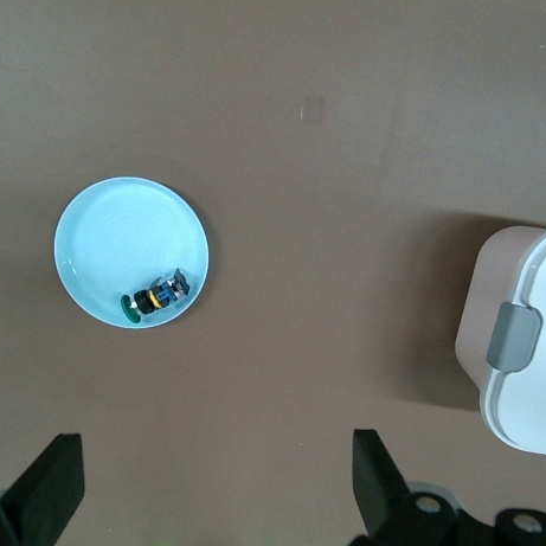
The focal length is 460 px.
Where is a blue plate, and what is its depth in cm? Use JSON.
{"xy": [126, 231], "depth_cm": 55.9}
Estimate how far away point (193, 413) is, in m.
0.615
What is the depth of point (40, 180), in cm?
54.6
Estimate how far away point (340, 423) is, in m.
0.615
